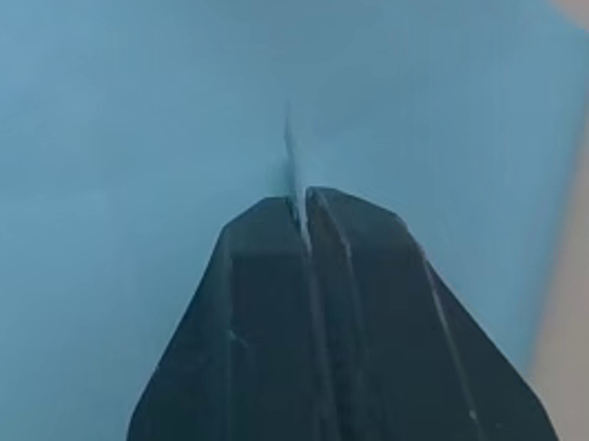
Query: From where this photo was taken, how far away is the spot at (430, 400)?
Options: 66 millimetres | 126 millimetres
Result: 66 millimetres
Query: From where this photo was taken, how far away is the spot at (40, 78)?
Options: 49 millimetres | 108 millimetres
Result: 108 millimetres
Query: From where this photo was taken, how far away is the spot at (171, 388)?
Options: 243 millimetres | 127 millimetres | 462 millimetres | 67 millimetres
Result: 67 millimetres
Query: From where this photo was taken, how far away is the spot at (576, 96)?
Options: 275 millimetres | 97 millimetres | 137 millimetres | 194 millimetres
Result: 137 millimetres
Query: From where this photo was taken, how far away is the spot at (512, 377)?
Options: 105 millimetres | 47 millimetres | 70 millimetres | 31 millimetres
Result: 70 millimetres
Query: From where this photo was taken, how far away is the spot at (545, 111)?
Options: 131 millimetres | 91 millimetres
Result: 131 millimetres
